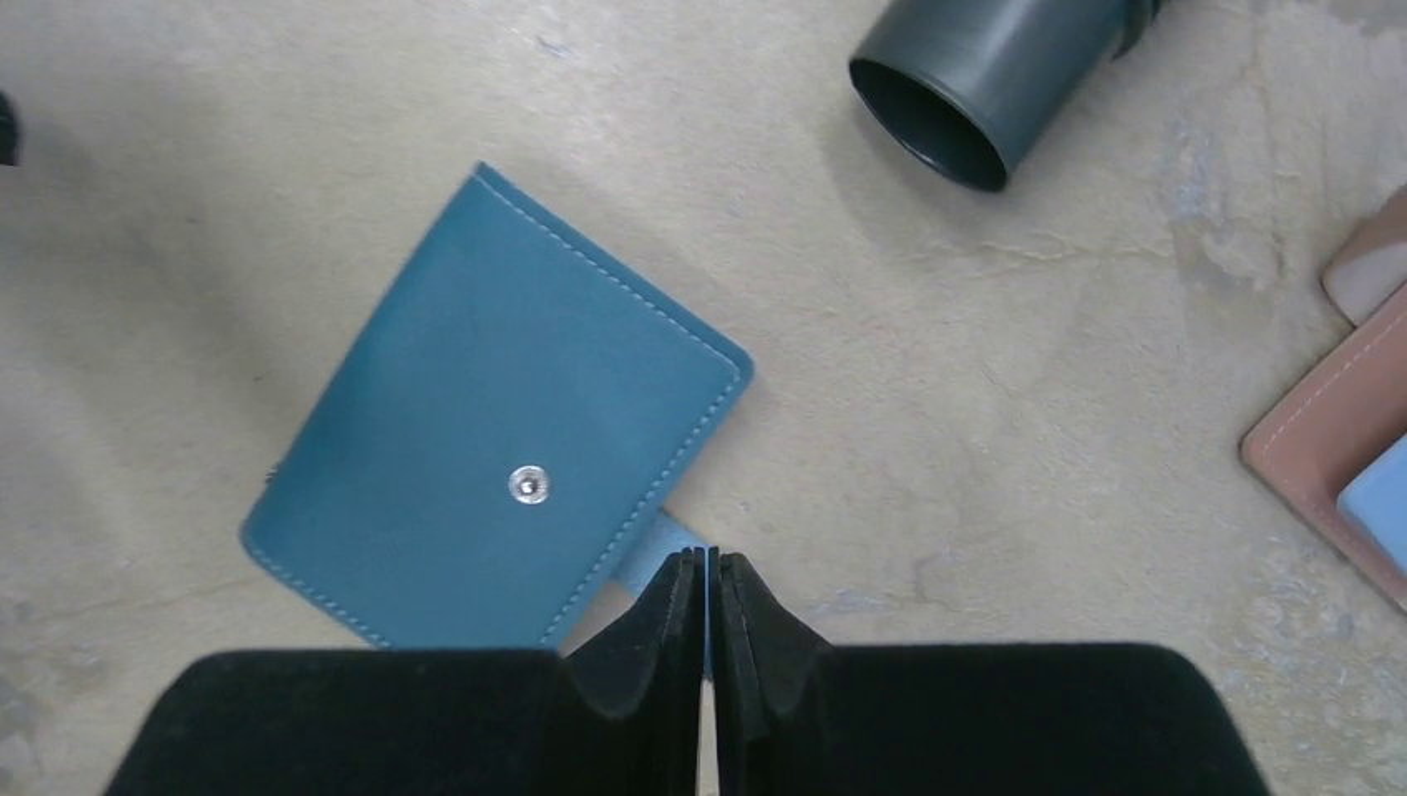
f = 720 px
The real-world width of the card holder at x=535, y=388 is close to 75 millimetres.
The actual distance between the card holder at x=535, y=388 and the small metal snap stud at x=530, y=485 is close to 21 millimetres.
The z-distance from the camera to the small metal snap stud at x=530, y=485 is 159 millimetres.
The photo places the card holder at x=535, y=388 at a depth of 157 millimetres.
